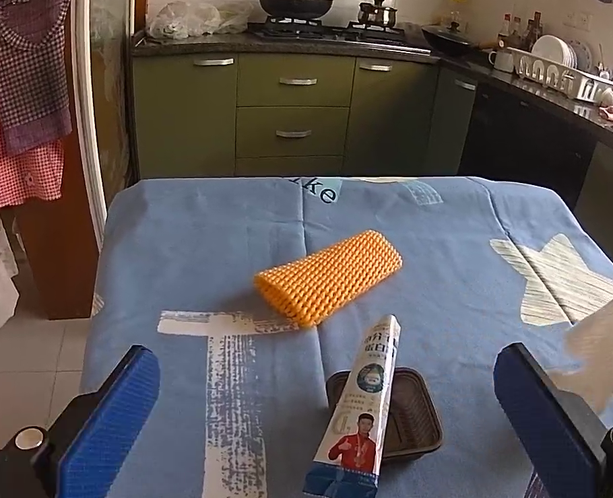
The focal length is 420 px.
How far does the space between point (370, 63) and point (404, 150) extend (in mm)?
435

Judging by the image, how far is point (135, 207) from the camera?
44.9 centimetres

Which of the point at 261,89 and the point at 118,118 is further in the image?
the point at 261,89

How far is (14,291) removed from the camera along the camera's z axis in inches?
36.16

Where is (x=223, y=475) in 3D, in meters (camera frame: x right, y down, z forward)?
(-0.051, 0.139, 0.224)

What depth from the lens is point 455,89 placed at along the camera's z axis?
1.515 metres

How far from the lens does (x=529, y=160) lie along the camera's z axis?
1191mm

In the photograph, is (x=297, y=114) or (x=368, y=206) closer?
(x=368, y=206)

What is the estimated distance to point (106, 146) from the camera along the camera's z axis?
1063mm

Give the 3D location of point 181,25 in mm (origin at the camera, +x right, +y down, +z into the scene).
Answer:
(-511, -894, 1445)

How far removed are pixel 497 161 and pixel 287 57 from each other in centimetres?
85.9

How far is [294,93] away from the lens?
1516mm

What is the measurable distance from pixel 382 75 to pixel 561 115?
763mm

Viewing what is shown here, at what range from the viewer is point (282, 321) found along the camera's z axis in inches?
13.44

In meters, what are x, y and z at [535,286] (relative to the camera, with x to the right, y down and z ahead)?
(0.251, 0.042, 0.406)

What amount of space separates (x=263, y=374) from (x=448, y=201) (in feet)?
1.149

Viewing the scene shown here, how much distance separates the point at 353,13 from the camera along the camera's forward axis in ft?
6.023

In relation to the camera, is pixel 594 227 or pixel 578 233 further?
pixel 594 227

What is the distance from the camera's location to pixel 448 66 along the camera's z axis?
59.72 inches

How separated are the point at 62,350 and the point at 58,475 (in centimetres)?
126.2

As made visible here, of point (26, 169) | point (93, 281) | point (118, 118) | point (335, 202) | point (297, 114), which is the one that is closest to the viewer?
point (335, 202)

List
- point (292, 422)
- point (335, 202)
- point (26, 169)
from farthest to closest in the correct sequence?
1. point (26, 169)
2. point (335, 202)
3. point (292, 422)

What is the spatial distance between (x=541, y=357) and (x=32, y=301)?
146.5 cm
